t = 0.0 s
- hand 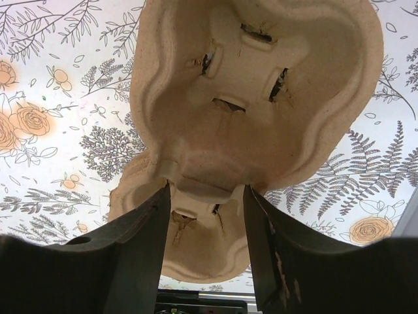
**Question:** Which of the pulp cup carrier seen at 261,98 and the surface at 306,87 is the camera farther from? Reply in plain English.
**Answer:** The farther one is the pulp cup carrier seen at 261,98.

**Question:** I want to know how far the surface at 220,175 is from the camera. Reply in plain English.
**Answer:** 144 mm, roughly.

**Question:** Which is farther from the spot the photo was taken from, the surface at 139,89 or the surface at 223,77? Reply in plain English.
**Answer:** The surface at 223,77 is further away.

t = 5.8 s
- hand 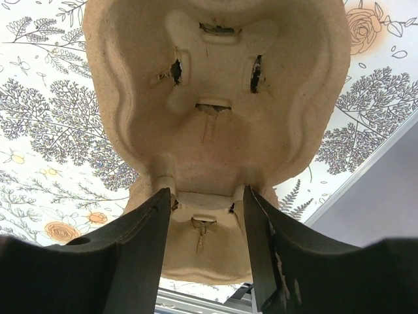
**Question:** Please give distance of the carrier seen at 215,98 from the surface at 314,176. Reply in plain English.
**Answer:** Around 122 mm, point to point.

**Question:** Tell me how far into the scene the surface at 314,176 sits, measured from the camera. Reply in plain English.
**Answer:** Approximately 223 mm.

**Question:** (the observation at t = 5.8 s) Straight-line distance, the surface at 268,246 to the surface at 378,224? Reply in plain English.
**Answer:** Just about 221 mm.

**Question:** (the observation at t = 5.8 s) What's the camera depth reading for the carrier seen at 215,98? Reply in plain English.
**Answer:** It's 156 mm away.

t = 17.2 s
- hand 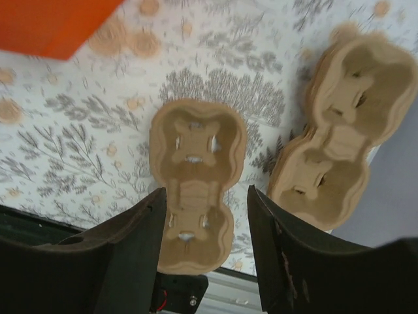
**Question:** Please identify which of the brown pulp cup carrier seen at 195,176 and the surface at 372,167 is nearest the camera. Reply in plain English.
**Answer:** Looks like the brown pulp cup carrier seen at 195,176.

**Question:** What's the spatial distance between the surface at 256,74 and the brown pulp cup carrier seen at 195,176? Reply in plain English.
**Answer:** My estimate is 142 mm.

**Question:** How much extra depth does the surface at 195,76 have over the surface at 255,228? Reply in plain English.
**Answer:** 177 mm farther.

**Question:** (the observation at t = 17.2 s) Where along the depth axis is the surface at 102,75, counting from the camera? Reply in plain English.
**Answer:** The surface at 102,75 sits about 287 mm away.

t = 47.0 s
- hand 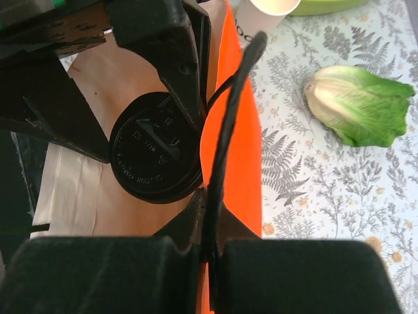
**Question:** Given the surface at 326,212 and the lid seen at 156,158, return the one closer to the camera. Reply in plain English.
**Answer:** The nearer one is the lid seen at 156,158.

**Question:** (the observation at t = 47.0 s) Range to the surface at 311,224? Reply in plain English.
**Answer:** Looks like 462 mm.

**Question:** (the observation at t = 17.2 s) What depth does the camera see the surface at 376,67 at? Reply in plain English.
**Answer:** Approximately 262 mm.

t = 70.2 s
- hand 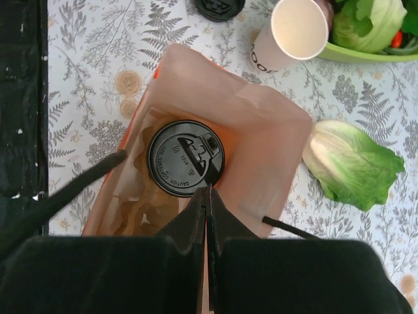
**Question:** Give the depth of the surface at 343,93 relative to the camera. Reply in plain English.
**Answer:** 493 mm, roughly.

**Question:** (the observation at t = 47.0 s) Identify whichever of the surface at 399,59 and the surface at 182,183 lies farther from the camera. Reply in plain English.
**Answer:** The surface at 399,59, I'd say.

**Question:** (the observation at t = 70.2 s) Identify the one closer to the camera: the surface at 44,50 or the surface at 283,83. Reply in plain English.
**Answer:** The surface at 44,50, it seems.

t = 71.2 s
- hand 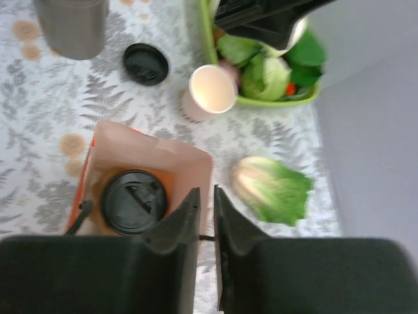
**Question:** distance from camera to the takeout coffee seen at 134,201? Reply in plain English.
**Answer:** Roughly 338 mm from the viewpoint.

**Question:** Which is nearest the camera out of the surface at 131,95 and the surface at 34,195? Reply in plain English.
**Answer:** Pretty sure it's the surface at 34,195.

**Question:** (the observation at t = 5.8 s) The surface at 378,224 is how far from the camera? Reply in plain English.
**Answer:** The camera is 250 mm from the surface at 378,224.

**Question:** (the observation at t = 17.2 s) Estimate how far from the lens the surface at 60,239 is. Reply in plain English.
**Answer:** Depth: 337 mm.

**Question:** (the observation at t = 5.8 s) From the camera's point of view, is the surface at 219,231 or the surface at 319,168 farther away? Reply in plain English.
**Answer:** The surface at 319,168 is the farther one.

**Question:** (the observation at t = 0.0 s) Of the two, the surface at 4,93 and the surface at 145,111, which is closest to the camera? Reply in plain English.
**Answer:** The surface at 145,111 is closer to the camera.

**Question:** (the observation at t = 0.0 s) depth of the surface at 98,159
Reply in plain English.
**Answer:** I'd estimate 230 mm.

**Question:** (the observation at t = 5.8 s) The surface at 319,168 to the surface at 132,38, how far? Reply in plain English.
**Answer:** About 178 mm apart.

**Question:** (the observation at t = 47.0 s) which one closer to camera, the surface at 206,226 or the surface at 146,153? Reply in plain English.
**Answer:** The surface at 206,226 is closer to the camera.

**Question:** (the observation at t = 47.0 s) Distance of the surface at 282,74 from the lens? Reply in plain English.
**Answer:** It's about 476 mm away.

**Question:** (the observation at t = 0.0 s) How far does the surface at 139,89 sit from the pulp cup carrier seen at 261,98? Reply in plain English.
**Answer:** roughly 76 mm

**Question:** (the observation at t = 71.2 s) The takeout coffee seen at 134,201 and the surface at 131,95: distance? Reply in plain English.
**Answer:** Roughly 247 mm.

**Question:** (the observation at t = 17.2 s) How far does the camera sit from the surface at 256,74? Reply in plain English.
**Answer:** Estimated at 309 mm.

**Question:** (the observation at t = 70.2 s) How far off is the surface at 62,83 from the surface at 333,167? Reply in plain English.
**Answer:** That's roughly 434 mm.

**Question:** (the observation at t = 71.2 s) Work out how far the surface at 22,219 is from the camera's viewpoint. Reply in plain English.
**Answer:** 395 mm, roughly.

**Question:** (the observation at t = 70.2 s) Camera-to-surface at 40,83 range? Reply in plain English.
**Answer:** 374 mm from the camera.

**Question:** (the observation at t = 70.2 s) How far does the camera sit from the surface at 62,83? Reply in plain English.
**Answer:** The depth is 378 mm.

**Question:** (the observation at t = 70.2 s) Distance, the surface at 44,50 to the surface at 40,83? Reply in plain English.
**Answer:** approx 50 mm

